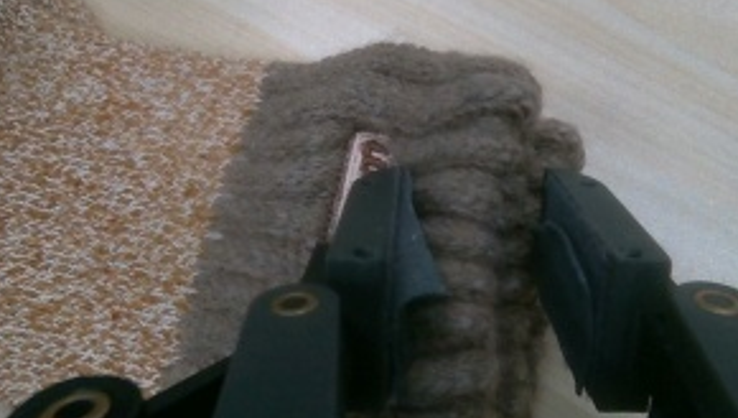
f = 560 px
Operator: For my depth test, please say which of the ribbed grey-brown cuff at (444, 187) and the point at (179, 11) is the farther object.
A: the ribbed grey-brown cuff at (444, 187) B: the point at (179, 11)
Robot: B
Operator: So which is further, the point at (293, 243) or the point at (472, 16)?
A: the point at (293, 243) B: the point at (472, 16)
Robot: B
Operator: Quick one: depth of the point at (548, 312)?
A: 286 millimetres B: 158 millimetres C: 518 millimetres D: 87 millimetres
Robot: D
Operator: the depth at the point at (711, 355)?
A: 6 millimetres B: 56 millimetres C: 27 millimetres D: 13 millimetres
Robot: B
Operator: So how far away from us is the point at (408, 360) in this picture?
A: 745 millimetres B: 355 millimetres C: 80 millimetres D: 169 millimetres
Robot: C
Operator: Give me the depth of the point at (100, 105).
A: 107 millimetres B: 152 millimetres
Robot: B
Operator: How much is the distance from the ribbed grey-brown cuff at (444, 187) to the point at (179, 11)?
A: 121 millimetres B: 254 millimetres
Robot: A
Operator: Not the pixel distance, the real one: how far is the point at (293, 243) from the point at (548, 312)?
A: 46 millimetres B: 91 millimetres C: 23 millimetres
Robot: A
